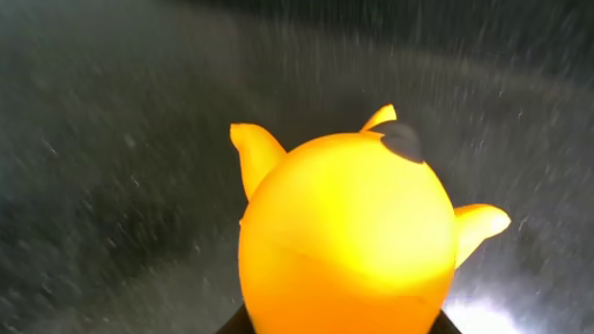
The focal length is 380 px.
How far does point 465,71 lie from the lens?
0.22m

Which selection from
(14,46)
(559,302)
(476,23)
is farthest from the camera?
(14,46)

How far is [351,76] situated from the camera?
232 mm

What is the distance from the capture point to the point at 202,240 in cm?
23.6

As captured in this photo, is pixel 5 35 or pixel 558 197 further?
pixel 5 35

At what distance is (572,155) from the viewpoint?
20.7 centimetres

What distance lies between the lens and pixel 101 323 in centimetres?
24.0

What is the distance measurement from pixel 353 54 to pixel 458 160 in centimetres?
9.1

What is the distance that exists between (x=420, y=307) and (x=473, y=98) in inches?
7.48

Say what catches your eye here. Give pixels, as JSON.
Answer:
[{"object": "toy", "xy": [348, 251]}]

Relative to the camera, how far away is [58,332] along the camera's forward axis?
243 mm

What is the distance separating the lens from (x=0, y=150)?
26.3cm

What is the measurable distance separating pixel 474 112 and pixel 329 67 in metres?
0.09

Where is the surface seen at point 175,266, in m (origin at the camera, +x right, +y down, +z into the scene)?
(-0.076, 0.062, 0.237)

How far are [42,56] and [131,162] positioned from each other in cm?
10.1

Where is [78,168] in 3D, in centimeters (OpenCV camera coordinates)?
(-14.4, 0.1, 25.3)

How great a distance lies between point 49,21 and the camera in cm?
26.8
